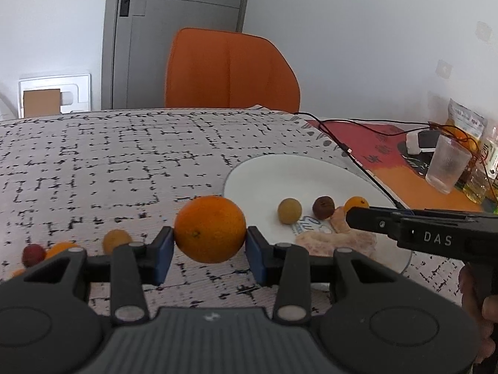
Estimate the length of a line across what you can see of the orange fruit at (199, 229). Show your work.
Actual size ≈ 3.8 cm
Opposite edges: (174, 229), (246, 229)
Size in the image = 246 - 174 = 72 px
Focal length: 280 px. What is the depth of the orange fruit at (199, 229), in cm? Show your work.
Distance = focal length * actual size / size in the image = 280 * 3.8 / 72 = 14.8 cm
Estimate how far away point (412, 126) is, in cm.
72.4
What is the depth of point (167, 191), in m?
0.298
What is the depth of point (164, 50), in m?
1.580
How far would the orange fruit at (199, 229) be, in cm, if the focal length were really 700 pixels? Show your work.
Distance = focal length * actual size / size in the image = 700 * 3.8 / 72 = 36.9 cm
